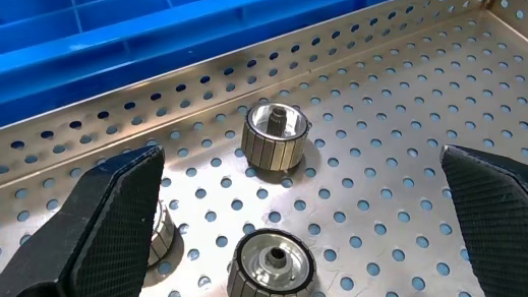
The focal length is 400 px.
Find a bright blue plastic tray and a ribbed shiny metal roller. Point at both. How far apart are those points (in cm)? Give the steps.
Bright blue plastic tray: pixel (69, 25), depth: about 25.8 cm
Ribbed shiny metal roller: pixel (271, 285), depth: about 16.0 cm
Offset across the image: about 18.0 cm
Depth offset = 25.8 - 16.0 = 9.8 cm
Distance = sqrt(offset across the image^2 + depth offset^2) = sqrt(18.0^2 + 9.8^2) = 20.5 cm
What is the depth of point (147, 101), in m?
0.23
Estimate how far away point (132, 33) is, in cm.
21.1
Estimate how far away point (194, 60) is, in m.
0.24
